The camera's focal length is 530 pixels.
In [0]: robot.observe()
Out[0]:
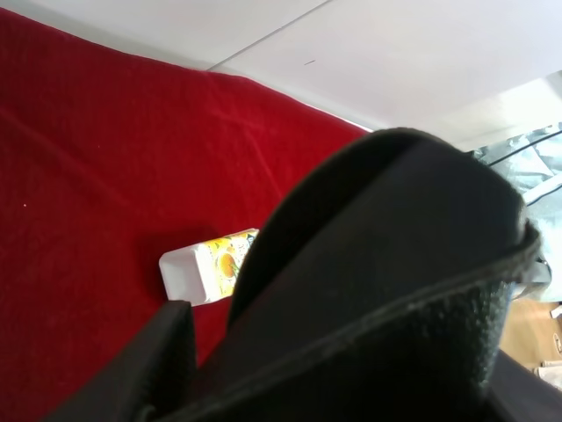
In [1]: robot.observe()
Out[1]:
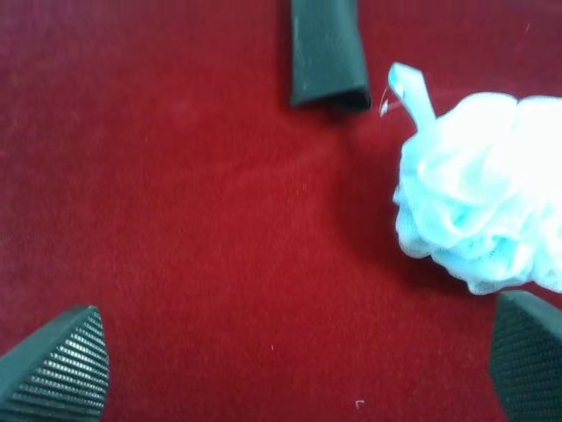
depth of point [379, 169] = 45 centimeters.
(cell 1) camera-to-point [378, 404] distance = 34 centimeters.
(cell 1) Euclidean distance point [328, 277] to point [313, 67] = 19 centimeters.
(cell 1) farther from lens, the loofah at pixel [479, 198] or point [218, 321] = Point [218, 321].
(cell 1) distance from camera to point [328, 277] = 39 centimeters.
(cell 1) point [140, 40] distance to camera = 52 centimeters.
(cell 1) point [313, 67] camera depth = 46 centimeters.
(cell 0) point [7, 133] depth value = 32 centimeters.
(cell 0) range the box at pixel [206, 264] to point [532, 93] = 78 centimeters.
